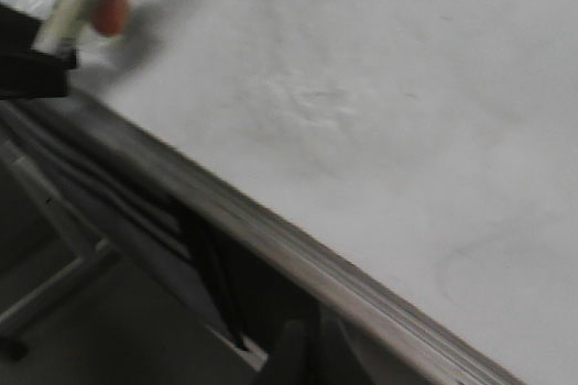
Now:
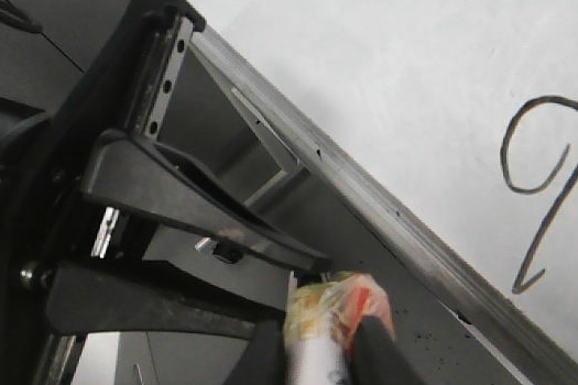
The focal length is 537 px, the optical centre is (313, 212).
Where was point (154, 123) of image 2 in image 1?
moved
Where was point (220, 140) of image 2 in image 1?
[6, 226]
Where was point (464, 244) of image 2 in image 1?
[143, 110]
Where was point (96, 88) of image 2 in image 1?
moved
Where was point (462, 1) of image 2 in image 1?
out of view
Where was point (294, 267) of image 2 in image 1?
moved
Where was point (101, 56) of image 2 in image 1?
moved
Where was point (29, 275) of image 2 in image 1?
out of view
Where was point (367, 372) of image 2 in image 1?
on the gripper
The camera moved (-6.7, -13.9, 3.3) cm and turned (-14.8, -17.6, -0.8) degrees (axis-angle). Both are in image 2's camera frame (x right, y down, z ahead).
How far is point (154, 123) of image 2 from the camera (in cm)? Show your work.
Same point in image 1: it moved, so can't triangulate
Depth ~ 19.3 cm
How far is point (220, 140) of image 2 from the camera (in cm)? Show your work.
Same point in image 1: (6, 226)
Lens distortion: small
With the camera's turn undone = (6, 226) rotated by (14.8, 17.6, 0.8) degrees = (194, 88)
Shift in y = 88 - 140 = -52 px
Pixels from centre = 88 - 212 = -124 px
Depth = (focal length * move down - pixels from centre * move ahead) / shift = (537 * (-13.9) - (-124) * 3.3) / (-52) = (-7464.3 - (-409.2)) / (-52) = -7055.1 / (-52) = 135.7 cm
